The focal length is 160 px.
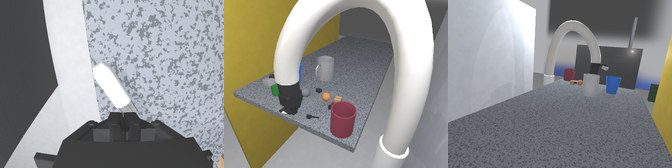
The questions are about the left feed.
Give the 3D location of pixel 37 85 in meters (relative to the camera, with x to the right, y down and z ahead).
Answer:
(-0.359, 0.010, 0.701)

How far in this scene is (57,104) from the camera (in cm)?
106.4

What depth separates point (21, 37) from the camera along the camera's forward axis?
57.8 centimetres

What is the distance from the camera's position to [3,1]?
429 mm

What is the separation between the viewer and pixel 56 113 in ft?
3.588

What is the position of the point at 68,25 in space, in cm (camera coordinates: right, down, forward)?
(-25.8, -34.7, 87.6)

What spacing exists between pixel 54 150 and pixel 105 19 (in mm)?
1379

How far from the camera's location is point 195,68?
0.126 meters

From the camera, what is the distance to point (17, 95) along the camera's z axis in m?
0.523

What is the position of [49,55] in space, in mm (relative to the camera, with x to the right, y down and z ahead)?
(-380, -169, 895)

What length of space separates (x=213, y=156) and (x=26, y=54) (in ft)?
2.370

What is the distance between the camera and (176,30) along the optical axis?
0.113 meters

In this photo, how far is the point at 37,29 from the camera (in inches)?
29.10

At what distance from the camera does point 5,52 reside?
18.10 inches
